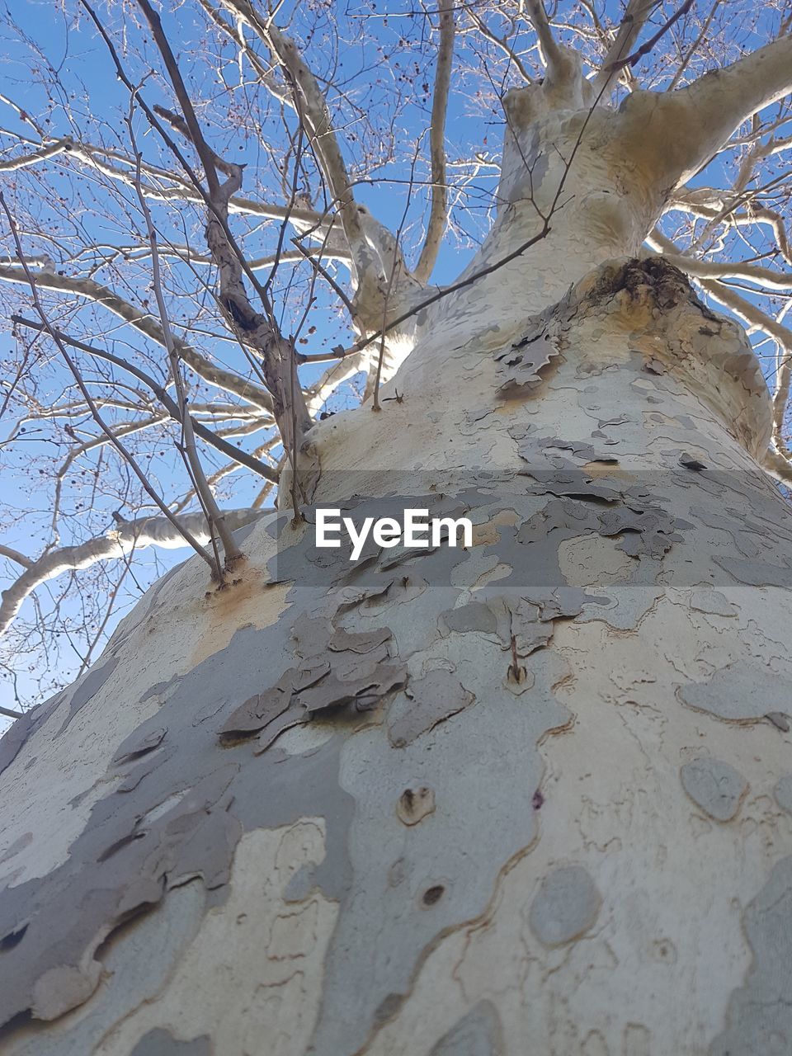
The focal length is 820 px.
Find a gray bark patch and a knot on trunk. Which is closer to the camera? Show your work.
Gray bark patch: at (426, 706), depth ≈ 61.3 cm
Knot on trunk: at (643, 284), depth ≈ 117.0 cm
Depths: 61.3 < 117.0
Closer: gray bark patch
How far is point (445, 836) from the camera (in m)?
0.527
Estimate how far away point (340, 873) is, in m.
0.526
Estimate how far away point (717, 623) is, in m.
0.647
